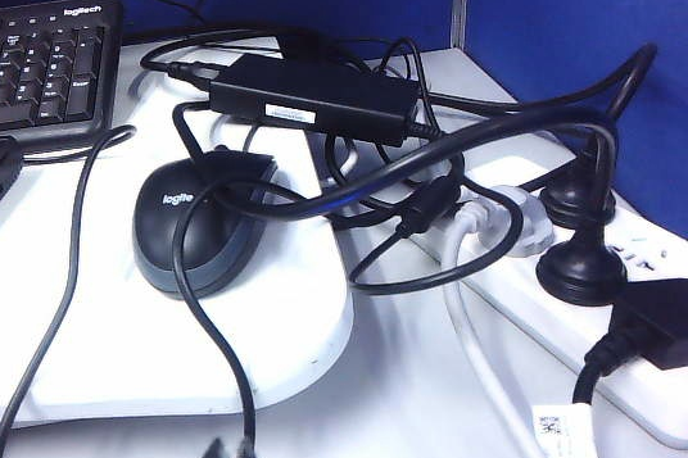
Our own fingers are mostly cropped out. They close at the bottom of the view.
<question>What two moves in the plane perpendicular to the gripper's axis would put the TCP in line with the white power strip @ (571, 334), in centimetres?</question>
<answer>13.0 centimetres right, 9.3 centimetres down</answer>
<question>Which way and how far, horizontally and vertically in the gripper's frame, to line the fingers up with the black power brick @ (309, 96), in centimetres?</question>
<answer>1.9 centimetres right, 4.5 centimetres down</answer>
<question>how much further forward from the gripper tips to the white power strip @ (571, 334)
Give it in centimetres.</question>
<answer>about 13.0 centimetres</answer>
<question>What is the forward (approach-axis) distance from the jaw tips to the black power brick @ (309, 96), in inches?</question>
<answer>about 11.5 inches</answer>
